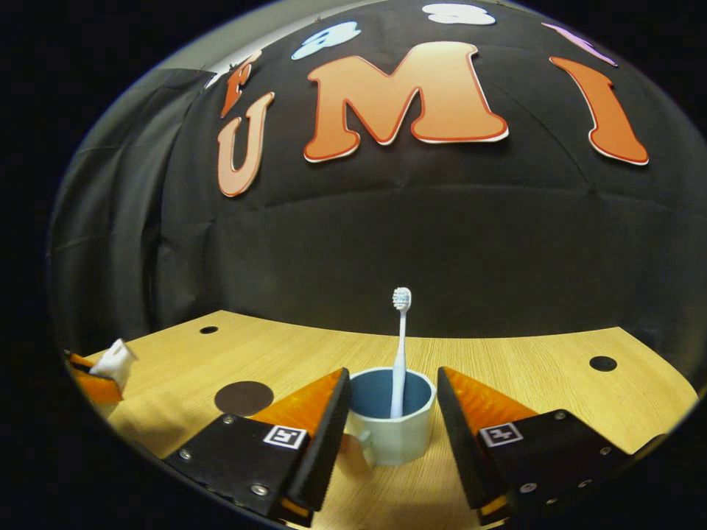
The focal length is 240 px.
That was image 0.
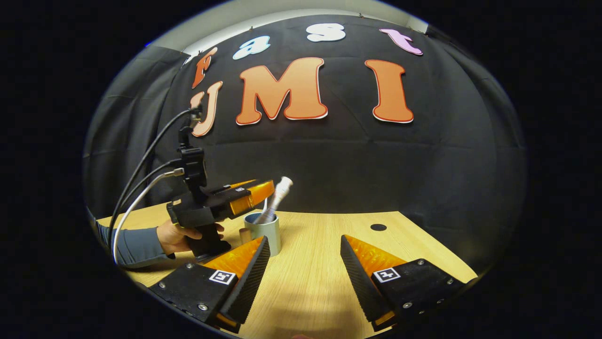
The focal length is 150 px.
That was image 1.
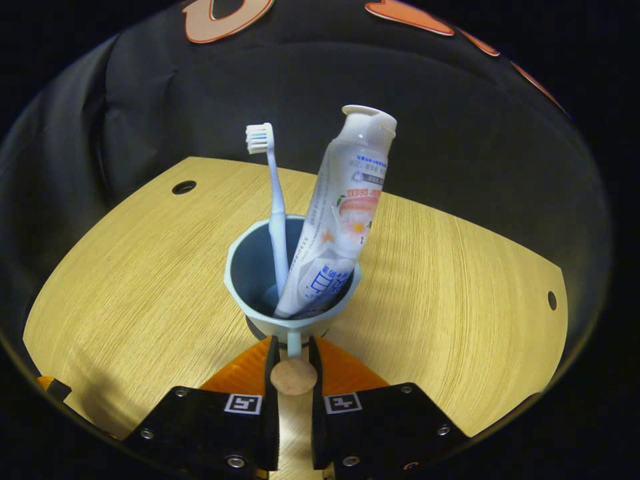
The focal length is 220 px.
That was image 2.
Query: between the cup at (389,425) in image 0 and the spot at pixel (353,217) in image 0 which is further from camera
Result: the spot at pixel (353,217) in image 0
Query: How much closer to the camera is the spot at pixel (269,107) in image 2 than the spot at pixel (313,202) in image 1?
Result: 25.8 cm
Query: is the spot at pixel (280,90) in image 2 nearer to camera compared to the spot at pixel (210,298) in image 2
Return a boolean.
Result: false
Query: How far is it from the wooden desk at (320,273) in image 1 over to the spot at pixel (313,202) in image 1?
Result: about 34.3 cm
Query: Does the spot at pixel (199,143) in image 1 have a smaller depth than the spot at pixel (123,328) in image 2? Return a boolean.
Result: false
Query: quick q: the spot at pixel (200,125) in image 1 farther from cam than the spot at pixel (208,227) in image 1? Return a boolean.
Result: true
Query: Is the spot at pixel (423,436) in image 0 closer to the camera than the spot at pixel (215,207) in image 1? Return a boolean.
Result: true
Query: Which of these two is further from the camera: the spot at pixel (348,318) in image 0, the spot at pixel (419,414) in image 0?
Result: the spot at pixel (348,318) in image 0
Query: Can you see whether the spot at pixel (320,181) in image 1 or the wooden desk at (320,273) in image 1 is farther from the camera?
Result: the spot at pixel (320,181) in image 1
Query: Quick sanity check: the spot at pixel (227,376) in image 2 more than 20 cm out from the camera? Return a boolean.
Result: false
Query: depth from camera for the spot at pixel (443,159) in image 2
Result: about 27.6 cm
